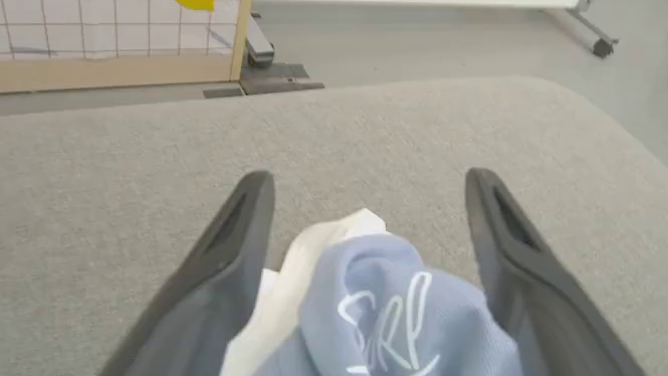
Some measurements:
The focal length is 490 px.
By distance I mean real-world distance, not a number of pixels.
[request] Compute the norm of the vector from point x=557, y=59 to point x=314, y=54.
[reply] My estimate is 0.791 m.
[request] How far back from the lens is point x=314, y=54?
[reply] Estimated at 1.101 m.
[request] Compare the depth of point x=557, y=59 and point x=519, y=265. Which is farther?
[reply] Point x=557, y=59 is more distant.
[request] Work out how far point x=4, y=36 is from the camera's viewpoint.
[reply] Depth: 0.708 m.
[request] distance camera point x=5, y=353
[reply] It's 0.218 m away.
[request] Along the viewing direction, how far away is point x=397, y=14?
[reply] Close to 1.326 m.
